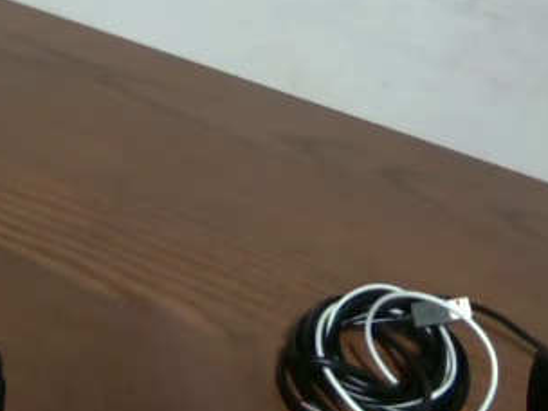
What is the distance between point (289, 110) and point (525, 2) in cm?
23.7

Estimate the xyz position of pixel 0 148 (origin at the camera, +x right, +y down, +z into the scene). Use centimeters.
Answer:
(-19.0, -4.0, 40.4)

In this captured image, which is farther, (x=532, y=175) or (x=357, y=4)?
(x=532, y=175)

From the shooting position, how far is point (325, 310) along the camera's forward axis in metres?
0.33

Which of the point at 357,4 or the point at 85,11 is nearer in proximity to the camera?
the point at 357,4

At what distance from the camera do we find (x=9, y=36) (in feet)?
1.79

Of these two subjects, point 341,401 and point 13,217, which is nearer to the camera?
point 341,401

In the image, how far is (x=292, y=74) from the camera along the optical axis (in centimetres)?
58.8

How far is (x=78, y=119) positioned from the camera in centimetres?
46.1

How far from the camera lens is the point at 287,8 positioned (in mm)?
554

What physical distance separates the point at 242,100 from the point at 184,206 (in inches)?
7.64

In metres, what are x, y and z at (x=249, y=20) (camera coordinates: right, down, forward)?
(-0.024, -0.182, 0.566)

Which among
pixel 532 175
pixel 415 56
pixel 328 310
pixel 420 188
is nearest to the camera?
pixel 328 310

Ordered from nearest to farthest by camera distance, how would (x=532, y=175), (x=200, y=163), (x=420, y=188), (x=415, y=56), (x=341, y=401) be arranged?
(x=341, y=401) → (x=200, y=163) → (x=420, y=188) → (x=415, y=56) → (x=532, y=175)

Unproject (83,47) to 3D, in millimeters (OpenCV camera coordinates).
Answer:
(-188, -156, 567)

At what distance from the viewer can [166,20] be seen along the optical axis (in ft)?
1.91

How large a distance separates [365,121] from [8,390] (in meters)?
0.43

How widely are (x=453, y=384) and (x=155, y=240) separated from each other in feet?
0.63

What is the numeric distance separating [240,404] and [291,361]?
33mm

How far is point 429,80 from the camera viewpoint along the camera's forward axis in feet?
1.86

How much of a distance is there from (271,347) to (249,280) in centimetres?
5.2

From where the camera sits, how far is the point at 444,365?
32.1cm

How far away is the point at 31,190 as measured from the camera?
14.85 inches
